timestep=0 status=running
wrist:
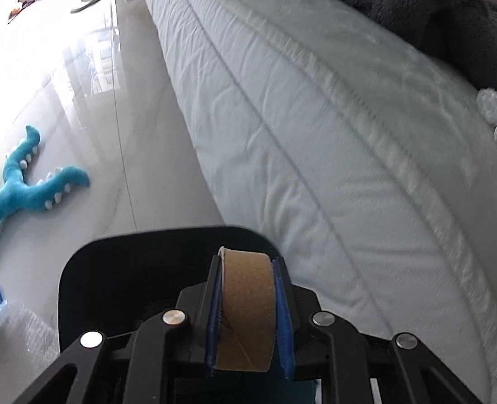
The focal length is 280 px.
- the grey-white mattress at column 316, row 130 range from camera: 0.18 m.
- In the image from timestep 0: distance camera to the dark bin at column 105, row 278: 0.25 m.
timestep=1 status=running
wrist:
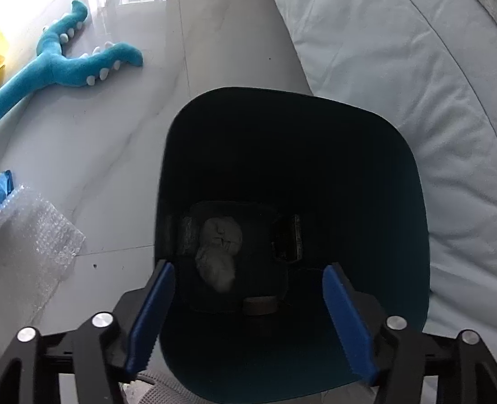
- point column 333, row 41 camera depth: 0.27 m.
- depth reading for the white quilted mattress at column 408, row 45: 0.19 m.
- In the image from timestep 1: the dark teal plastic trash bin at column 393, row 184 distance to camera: 0.25 m.
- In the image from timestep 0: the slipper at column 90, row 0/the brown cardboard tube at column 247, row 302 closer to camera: The brown cardboard tube.
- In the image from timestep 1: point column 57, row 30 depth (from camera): 0.40 m.
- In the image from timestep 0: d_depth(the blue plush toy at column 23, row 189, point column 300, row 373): 0.40 m.
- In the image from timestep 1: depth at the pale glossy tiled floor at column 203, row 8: 0.55 m.
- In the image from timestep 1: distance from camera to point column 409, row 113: 0.21 m.
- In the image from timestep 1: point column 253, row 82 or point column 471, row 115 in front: Point column 471, row 115.
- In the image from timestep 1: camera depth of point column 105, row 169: 0.42 m.
